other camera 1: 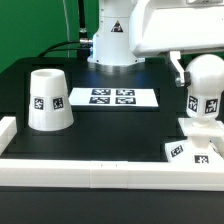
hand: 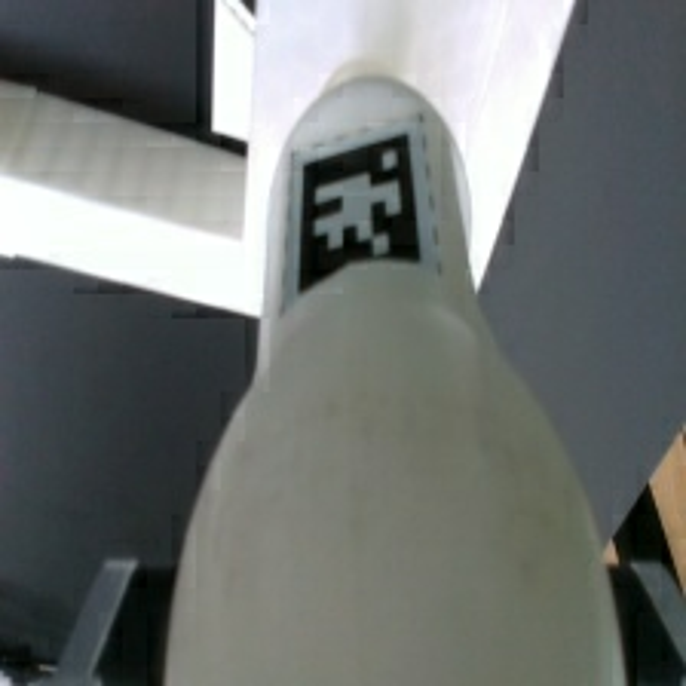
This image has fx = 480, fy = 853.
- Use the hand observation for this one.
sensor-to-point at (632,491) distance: 30.5 centimeters
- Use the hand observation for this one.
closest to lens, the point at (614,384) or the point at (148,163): the point at (148,163)
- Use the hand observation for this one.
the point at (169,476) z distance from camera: 27.9 centimeters
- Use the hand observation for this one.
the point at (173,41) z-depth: 17.5 centimeters
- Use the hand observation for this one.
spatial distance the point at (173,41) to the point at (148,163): 2.6 centimeters
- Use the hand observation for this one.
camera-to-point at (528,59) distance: 15.0 centimeters
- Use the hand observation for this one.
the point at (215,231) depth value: 17.5 centimeters
